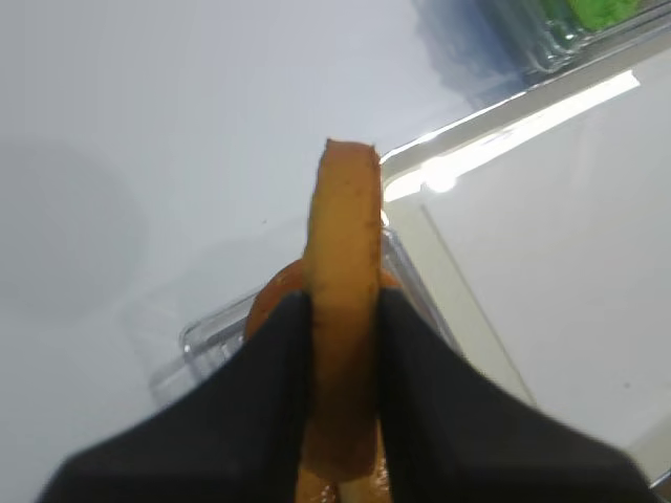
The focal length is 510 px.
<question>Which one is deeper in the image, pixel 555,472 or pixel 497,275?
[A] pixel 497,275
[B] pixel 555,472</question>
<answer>[A]</answer>
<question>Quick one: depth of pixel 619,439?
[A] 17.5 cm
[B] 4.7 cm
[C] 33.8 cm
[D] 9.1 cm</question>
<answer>[C]</answer>
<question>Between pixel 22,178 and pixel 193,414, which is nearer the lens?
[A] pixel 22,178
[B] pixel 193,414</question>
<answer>[B]</answer>
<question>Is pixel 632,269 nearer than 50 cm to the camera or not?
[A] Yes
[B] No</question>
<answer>[A]</answer>
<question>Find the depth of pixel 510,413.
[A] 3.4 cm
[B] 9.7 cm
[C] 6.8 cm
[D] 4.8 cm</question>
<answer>[C]</answer>
